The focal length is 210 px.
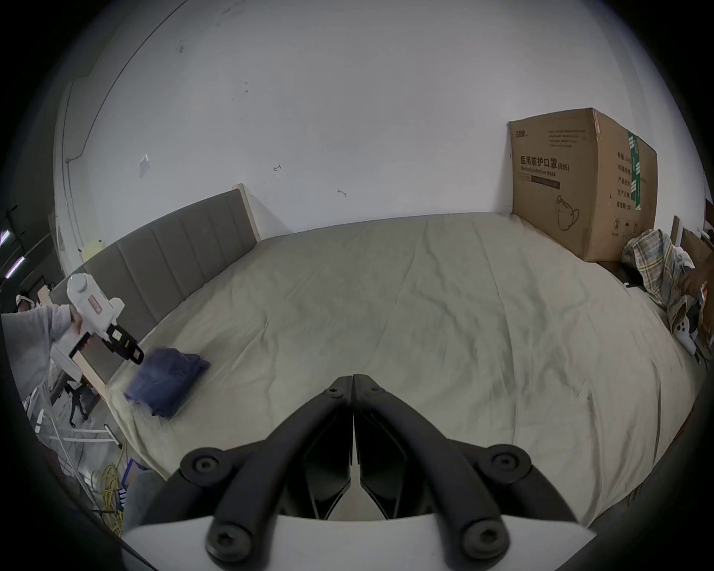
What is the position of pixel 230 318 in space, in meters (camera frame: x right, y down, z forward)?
(-0.341, 0.086, 0.498)

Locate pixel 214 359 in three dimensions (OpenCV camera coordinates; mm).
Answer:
(-306, 158, 368)

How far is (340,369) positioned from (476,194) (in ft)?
3.52

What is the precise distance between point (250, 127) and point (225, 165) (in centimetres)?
29.6

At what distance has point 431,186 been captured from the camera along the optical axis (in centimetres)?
95.0

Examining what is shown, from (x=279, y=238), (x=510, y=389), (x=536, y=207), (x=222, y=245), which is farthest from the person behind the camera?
(x=279, y=238)

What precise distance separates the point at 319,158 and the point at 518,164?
40.03 inches

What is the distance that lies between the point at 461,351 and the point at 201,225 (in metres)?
1.08

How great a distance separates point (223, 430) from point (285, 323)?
25.6 cm

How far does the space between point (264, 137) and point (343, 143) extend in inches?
17.99

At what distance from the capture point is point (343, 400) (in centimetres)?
8.2

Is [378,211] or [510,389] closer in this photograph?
[510,389]

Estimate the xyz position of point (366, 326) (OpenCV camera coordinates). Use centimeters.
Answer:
(1.8, 7.5, 39.0)

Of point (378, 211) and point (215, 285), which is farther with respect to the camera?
point (378, 211)

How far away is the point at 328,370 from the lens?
1.039ft

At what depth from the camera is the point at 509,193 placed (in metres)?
0.87

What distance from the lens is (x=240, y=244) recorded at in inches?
41.16

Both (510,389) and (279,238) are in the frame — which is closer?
(510,389)

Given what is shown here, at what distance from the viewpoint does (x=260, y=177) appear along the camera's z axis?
1.04m

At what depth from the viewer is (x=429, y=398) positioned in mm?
244

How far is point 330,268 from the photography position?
64.1cm

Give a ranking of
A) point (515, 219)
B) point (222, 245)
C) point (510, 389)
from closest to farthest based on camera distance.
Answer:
point (510, 389), point (515, 219), point (222, 245)

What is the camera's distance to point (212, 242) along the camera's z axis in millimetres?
852
